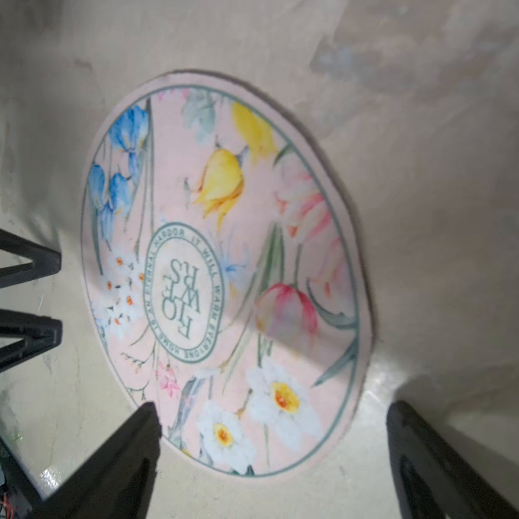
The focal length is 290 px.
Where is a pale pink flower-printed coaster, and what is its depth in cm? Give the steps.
Pixel: (225, 285)
Endpoints: (183, 72), (262, 477)
Size in pixels = √((262 − 183)² + (477 − 72)²) = 413 px
Real size ≈ 17.2 cm
Distance = focal length × real size ÷ size in pixels = 290 × 17.2 ÷ 413 = 12.1 cm
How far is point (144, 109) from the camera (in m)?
0.14
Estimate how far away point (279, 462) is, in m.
0.13
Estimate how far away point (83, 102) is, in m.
0.16
